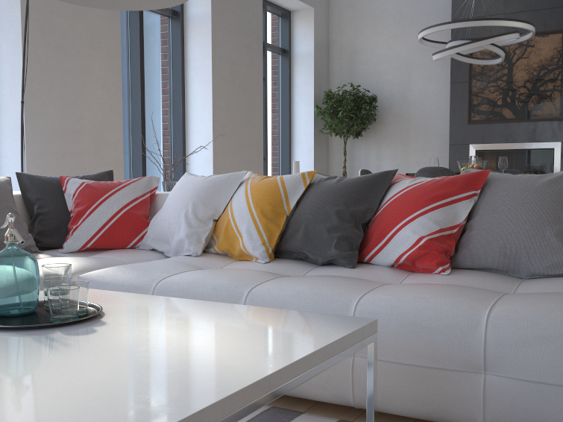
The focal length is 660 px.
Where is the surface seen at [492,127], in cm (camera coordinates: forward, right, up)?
(772, 246, 97)

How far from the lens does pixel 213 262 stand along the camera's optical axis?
2.96 meters

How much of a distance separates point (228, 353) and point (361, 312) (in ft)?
2.76

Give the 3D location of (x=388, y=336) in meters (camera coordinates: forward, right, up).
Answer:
(2.03, 0.33, -0.39)

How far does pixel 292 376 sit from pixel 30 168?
399cm

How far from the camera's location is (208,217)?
3.15 metres

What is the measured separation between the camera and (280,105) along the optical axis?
349 inches

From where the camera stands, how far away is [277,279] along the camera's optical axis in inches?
96.8

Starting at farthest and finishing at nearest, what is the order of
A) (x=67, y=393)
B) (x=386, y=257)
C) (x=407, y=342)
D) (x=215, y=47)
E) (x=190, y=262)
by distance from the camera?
(x=215, y=47), (x=190, y=262), (x=386, y=257), (x=407, y=342), (x=67, y=393)

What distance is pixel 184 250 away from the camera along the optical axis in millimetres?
3137

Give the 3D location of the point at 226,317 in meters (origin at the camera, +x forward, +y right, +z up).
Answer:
(1.68, -0.14, -0.27)

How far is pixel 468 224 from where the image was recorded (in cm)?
262

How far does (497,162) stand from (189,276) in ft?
19.6

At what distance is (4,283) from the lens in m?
1.66

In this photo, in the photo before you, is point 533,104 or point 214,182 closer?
point 214,182

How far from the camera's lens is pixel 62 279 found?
5.78ft

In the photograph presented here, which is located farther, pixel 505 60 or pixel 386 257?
pixel 505 60

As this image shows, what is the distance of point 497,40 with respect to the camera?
5594 mm

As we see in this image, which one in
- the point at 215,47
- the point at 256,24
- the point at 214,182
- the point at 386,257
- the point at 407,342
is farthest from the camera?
the point at 256,24

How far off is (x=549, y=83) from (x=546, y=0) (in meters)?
0.91

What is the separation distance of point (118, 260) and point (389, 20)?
654 cm

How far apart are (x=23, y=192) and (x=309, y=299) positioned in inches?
82.4

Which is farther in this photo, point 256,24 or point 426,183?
point 256,24
